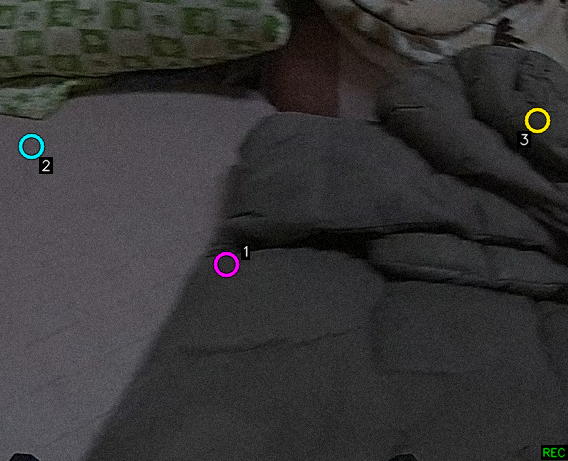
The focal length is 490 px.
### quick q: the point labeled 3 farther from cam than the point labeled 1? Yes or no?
yes

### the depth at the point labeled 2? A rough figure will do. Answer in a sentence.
Looking through the camera, the point labeled 2 is about 51 cm away.

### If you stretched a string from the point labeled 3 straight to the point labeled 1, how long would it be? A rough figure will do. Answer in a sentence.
The distance separating the point labeled 3 and the point labeled 1 is roughly 24 cm.

